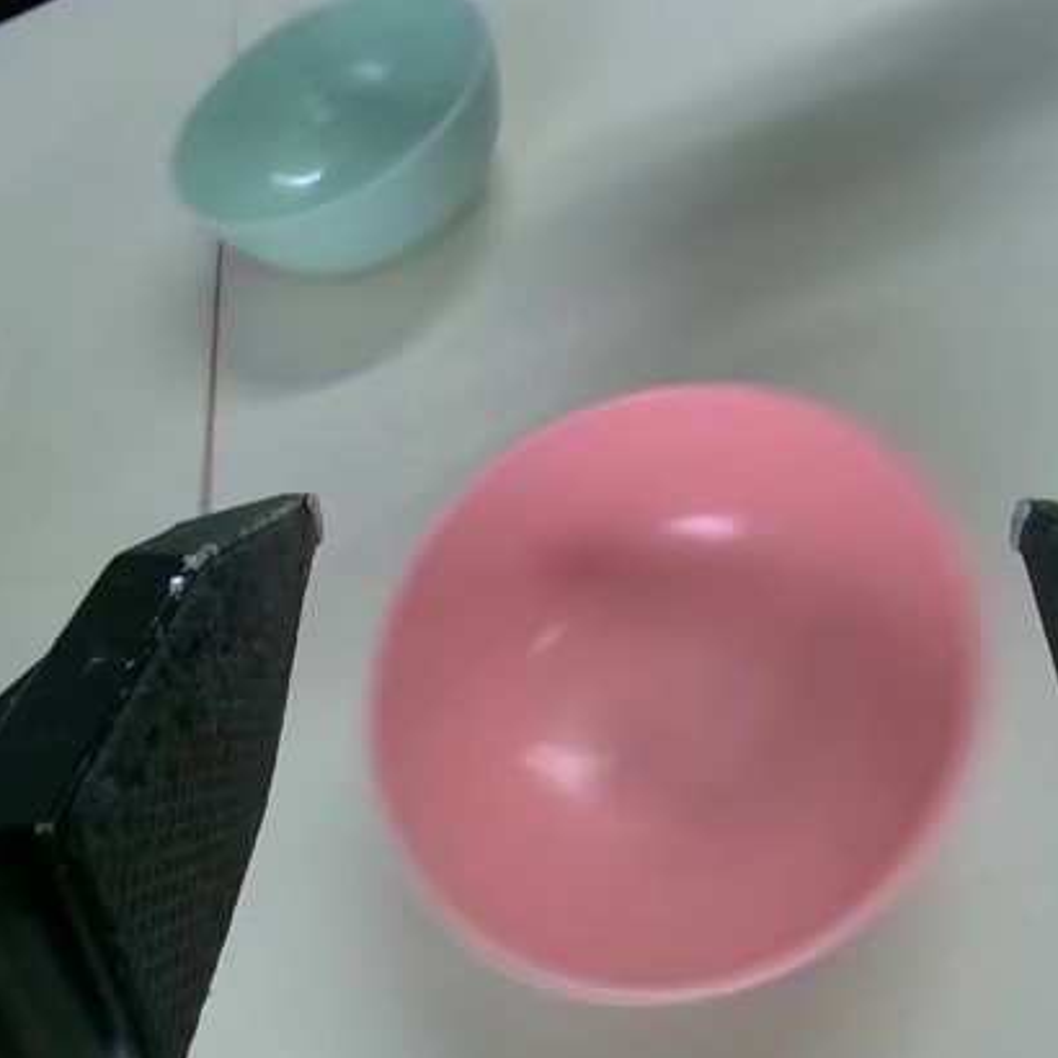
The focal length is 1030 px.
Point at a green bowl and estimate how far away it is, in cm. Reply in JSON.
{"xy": [336, 148], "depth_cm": 37.7}
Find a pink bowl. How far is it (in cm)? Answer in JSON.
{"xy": [679, 656], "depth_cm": 23.5}
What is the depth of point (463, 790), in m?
0.22
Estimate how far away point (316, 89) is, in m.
0.38
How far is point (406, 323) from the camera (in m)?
0.34
